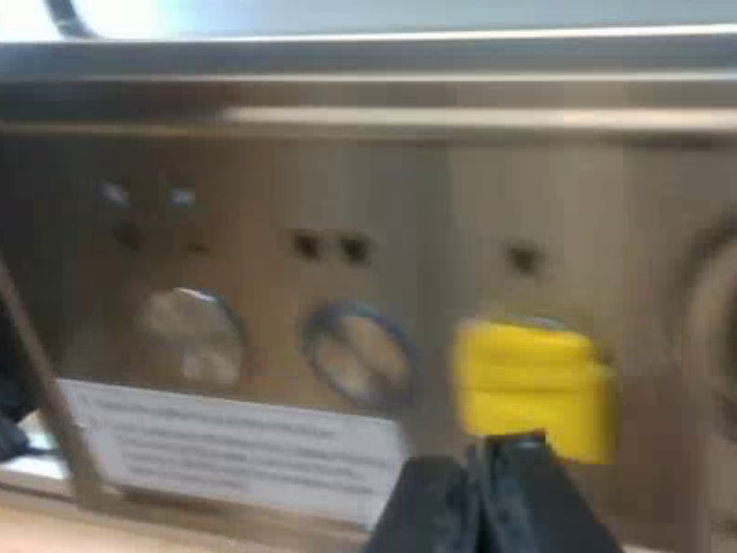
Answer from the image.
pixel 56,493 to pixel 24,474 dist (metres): 0.022
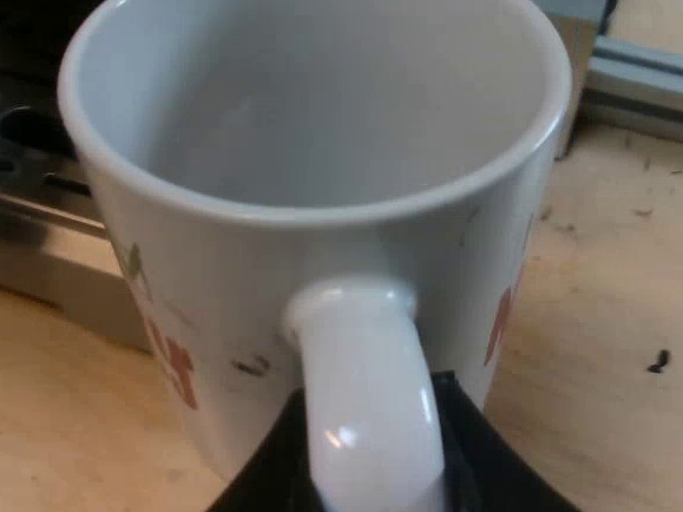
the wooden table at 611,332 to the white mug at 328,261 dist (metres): 0.233
